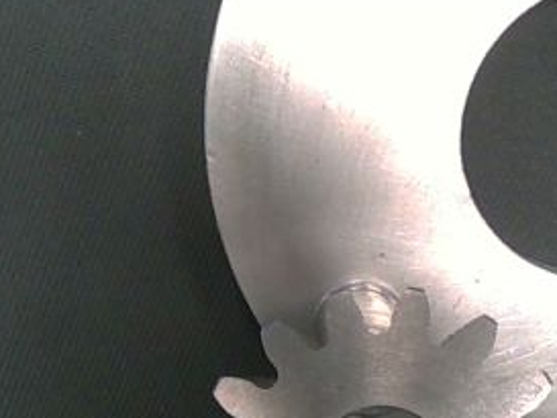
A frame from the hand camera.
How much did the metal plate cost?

Can't tell from the photo.

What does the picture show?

A shiny, curved metal plate with a round hole lies on a dark surface, with a toothed metal gear in front of it at the bottom.

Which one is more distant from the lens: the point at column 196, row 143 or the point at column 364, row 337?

point at column 196, row 143

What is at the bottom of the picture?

A metal gear with teeth.

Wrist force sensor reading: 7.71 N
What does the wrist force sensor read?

7.71 N

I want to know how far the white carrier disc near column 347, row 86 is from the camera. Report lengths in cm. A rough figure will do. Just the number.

14

